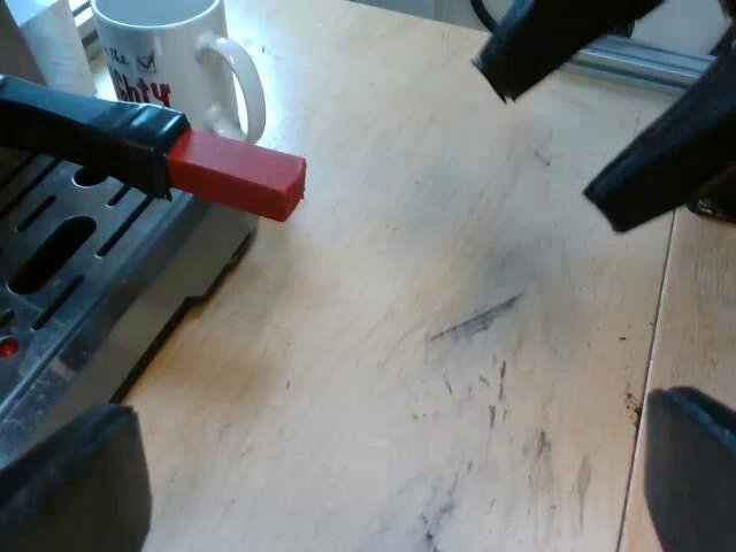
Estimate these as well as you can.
**Question:** How far is the spot at pixel 244,137 from me, looking through this camera (mm)? Digits only.
**Answer:** 480

**Question:** Let me know whether the spot at pixel 544,412 is farther from the camera than 100 mm. (yes/no)
**Answer:** yes

**Question:** the spot at pixel 711,267 vs the spot at pixel 266,377, which is further away
**Answer:** spot at pixel 711,267

**Question:** Which is closer: the spot at pixel 321,120, the spot at pixel 350,353?
**Answer:** spot at pixel 350,353

**Question:** Say whether the spot at pixel 362,322 is located less than 300 mm from the camera that shot this. (yes/no)
**Answer:** no

**Question:** how far apart the spot at pixel 321,120 and the spot at pixel 244,137
Report lengths in mm. Digits only.
**Answer:** 70

